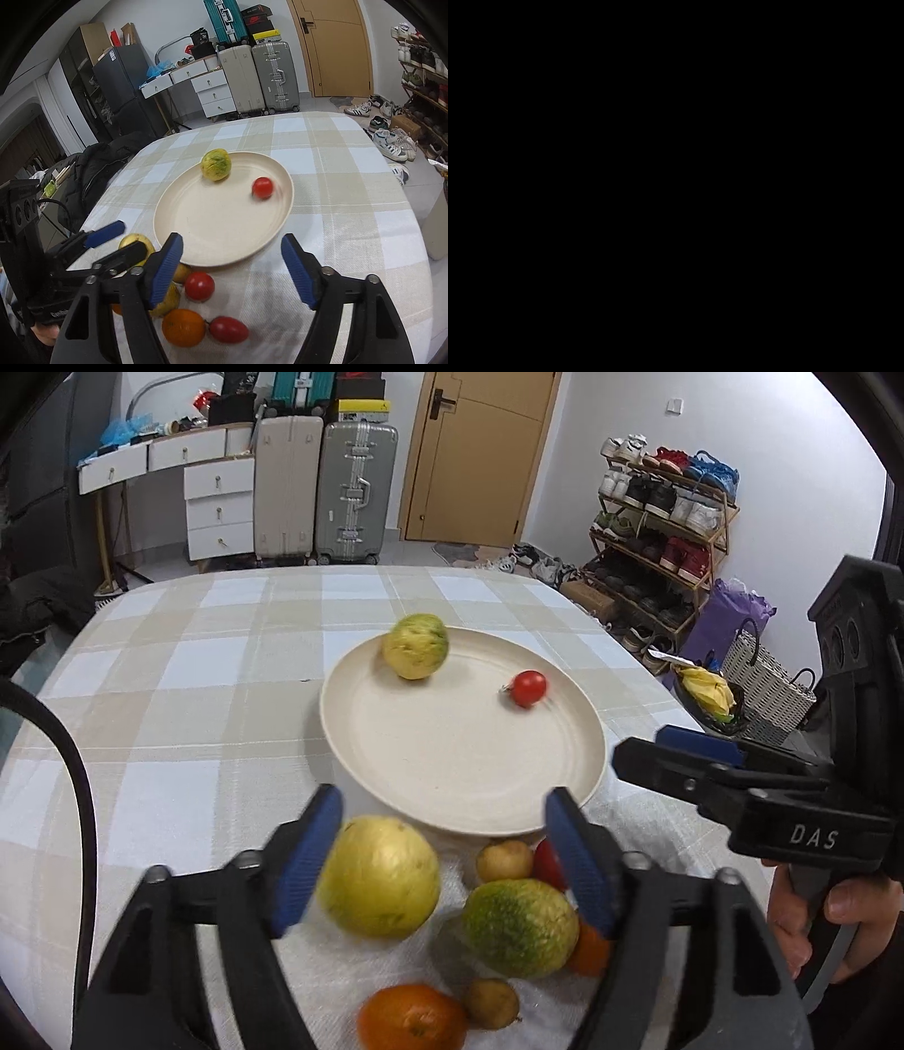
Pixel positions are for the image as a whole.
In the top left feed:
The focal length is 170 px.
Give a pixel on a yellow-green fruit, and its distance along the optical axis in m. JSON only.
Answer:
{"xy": [216, 165], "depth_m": 0.254}

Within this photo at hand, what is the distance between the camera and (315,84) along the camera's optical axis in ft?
5.264

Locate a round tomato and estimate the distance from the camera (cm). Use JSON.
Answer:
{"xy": [199, 285], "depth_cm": 14.4}

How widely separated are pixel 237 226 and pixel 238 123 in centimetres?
33.4

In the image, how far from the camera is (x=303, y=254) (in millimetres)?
86

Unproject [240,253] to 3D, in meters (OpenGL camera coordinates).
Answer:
(0.009, -0.065, -0.181)

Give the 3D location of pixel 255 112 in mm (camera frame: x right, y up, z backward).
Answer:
(233, 834, -1611)

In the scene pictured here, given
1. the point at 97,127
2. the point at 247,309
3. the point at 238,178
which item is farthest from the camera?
the point at 97,127

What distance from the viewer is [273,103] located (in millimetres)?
1472

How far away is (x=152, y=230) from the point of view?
254mm

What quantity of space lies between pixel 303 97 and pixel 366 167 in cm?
205.0

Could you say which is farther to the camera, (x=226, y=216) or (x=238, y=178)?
(x=238, y=178)

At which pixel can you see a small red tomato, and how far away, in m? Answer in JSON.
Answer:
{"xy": [262, 187], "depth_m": 0.216}

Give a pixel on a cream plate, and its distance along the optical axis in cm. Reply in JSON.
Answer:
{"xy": [218, 221], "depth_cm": 22.5}

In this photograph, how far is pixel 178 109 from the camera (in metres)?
2.109

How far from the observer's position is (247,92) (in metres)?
1.463

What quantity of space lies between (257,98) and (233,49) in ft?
1.779

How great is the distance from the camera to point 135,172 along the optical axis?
1.441ft

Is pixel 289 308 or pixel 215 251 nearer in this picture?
pixel 289 308

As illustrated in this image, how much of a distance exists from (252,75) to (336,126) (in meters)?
1.384

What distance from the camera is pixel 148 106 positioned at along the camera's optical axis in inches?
68.10

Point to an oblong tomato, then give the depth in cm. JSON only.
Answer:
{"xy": [228, 329], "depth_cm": 10.9}
